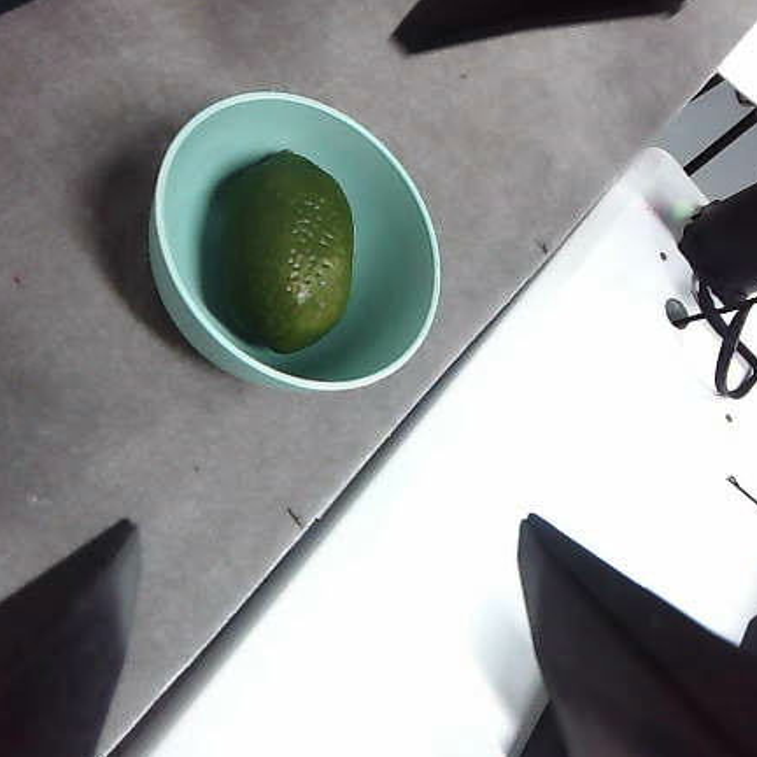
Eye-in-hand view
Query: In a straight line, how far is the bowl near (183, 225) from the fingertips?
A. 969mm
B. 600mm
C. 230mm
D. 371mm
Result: C.
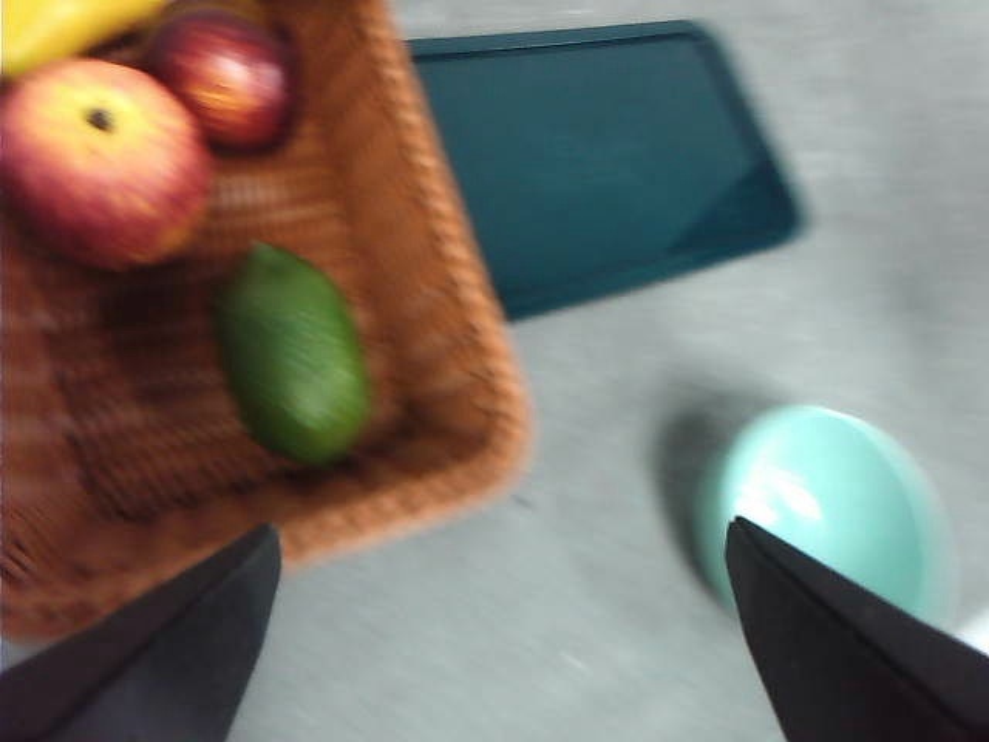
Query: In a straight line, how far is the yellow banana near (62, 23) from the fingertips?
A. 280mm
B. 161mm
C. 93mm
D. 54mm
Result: A.
